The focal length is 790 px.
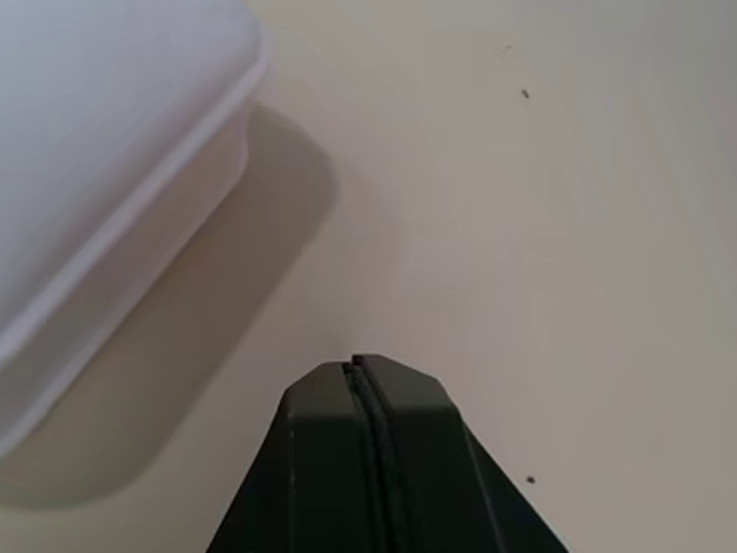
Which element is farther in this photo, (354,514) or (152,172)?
(152,172)

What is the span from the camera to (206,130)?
11.0 cm

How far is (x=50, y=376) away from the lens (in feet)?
0.34

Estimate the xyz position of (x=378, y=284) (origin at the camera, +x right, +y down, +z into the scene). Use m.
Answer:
(0.001, 0.001, 0.131)

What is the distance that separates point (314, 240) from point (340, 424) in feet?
0.21

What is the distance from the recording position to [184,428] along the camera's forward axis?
110 millimetres

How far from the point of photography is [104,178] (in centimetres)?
9.4

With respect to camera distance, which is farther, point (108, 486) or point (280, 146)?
point (280, 146)

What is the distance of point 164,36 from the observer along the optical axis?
111 millimetres

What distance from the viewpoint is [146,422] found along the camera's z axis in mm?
109

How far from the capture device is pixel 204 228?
5.16 inches

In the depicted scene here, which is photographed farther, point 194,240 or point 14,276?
point 194,240

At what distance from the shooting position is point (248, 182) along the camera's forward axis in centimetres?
13.7

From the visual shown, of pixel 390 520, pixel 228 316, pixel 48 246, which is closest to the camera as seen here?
pixel 390 520

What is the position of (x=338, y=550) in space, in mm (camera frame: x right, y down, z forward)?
(-2, 22, 61)

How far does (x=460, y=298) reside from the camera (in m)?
0.13

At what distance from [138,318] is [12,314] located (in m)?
0.04

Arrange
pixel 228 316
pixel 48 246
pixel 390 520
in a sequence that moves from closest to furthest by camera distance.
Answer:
1. pixel 390 520
2. pixel 48 246
3. pixel 228 316

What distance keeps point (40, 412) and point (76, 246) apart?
2.7 centimetres

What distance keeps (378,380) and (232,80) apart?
2.23 inches

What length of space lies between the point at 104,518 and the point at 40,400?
0.060 feet

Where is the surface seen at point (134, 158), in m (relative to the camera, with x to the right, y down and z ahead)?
(-0.030, -0.015, 0.098)
